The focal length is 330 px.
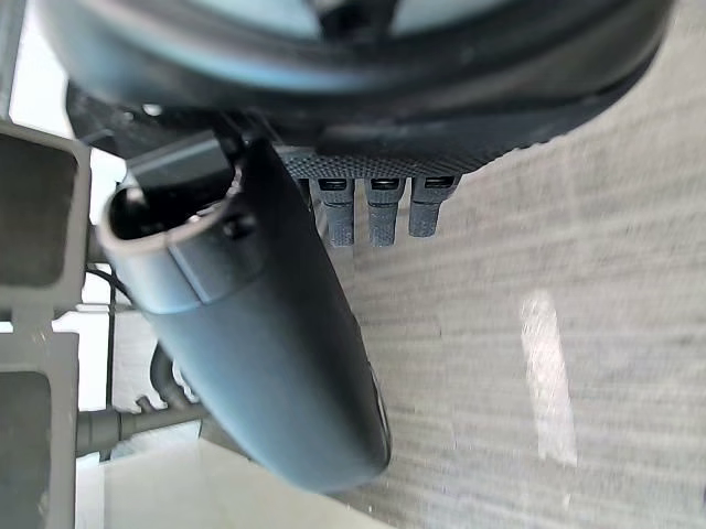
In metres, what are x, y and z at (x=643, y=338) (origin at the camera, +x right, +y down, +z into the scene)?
(0.409, 0.098, 0.472)

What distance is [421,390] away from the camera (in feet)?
2.430

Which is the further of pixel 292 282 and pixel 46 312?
pixel 46 312

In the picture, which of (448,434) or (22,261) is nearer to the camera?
(22,261)

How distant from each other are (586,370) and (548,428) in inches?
4.70

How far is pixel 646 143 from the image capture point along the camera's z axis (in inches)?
18.86

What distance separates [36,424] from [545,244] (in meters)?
0.790

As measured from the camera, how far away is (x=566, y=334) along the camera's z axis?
544 mm

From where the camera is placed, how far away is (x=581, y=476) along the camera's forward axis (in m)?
0.518

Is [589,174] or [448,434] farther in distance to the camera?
[448,434]

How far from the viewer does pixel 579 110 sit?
5.3 cm

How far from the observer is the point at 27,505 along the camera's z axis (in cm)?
39.3

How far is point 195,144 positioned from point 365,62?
0.088 feet

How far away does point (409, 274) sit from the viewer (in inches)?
30.69

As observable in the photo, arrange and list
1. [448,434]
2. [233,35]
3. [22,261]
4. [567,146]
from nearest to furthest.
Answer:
[233,35], [22,261], [567,146], [448,434]

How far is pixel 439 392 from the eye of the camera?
71.0cm

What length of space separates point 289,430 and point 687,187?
616mm

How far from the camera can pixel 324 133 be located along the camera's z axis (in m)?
0.056

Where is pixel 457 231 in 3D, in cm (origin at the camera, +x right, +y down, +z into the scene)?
(20.8, -8.1, 69.7)

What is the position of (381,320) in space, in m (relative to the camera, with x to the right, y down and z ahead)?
(0.056, 0.126, 0.836)

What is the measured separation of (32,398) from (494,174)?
800 mm

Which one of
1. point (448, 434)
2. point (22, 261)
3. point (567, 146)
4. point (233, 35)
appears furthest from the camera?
point (448, 434)
